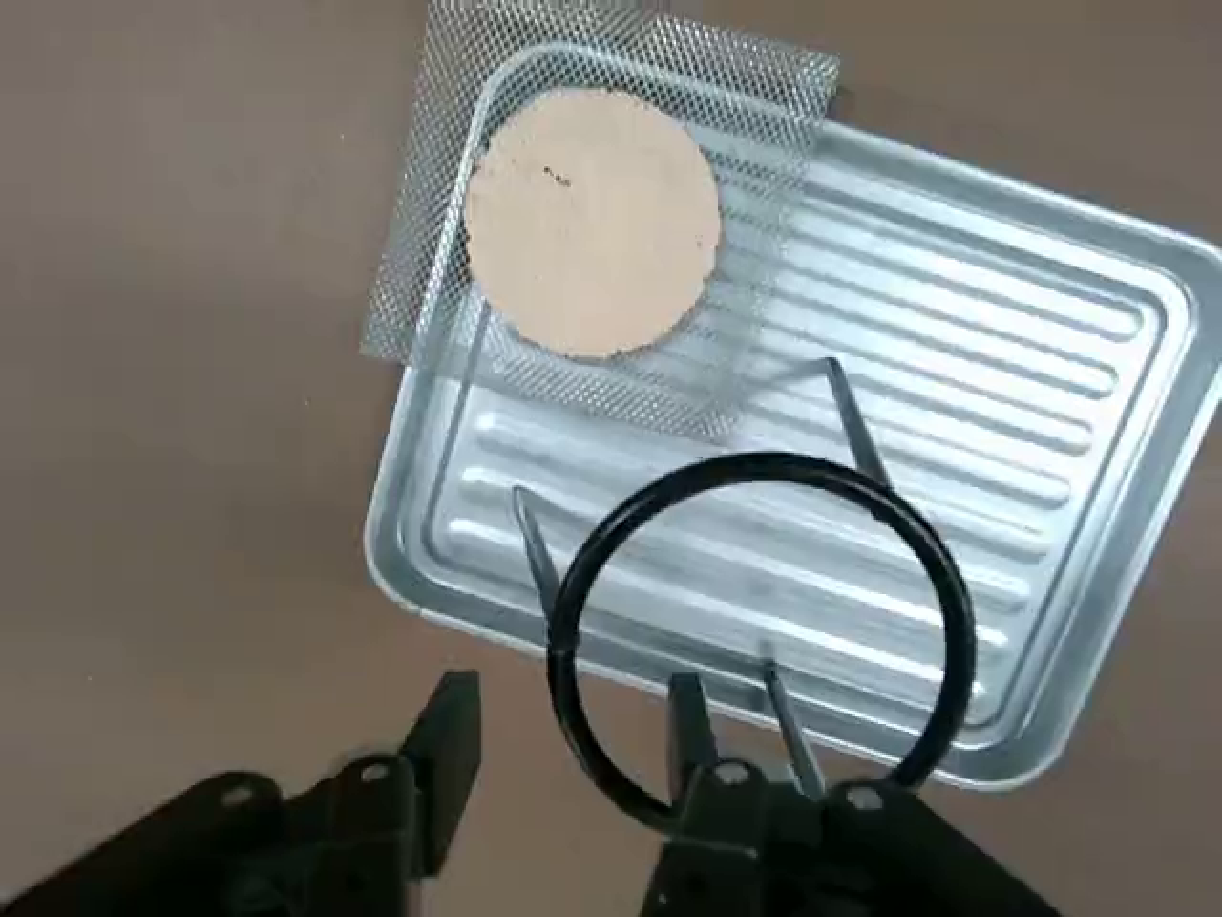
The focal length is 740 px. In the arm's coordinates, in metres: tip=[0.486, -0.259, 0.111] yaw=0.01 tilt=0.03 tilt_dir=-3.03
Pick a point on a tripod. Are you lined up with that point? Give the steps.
Tripod: pixel (762, 633)
Going straight down, the gripper lands at: (575, 709)
Offset right in the image ≈ 0.057 m
Offset up in the image ≈ -0.024 m, ignoring height (the point only appears above the landing spot because of the viewpoint)
Image right, in the arm's axes = (cos(yaw), sin(yaw)) = (cos(0.01), sin(0.01)) = (1.000, 0.010)
Image up, in the arm's axes = (-sin(yaw), cos(yaw)) = (-0.010, 1.000)
Move = offset right * image right + offset up * image up = 0.057 * (1.000, 0.010) + (-0.024) * (-0.010, 1.000) = (0.057, -0.023) m
Goal = tip + move = (0.486, -0.259) + (0.057, -0.023) = (0.543, -0.282) m
Length of the move = sqrt(0.057^2 + (-0.023)^2) = 0.061 m
Lined up (within 0.02 m)? 0.061 >= 0.02, so no
